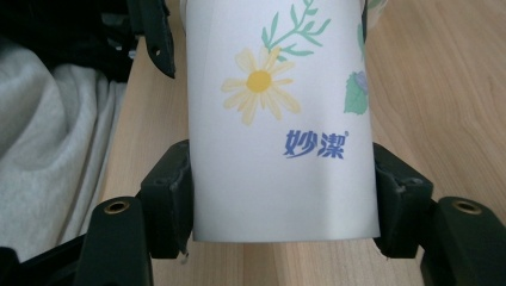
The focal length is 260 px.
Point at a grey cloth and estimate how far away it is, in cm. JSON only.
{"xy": [60, 103], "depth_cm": 22.9}
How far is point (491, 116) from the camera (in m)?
0.220
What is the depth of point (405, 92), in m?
0.237
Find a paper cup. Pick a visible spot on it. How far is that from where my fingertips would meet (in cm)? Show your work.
Where the fingertips would meet: at (272, 157), depth ≈ 11.2 cm
Paper cup: at (282, 143), depth ≈ 7.0 cm
Ahead = object depth - fingertip depth = 7.0 - 11.2 = -4.2 cm
Right of the fingertips ≈ -0.1 cm
Down from the fingertips ≈ -0.6 cm
Total distance = √(ahead² + right² + down²) = √((-4.2)² + (-0.1)² + (-0.6)²) = 4.2 cm
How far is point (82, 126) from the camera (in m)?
0.228
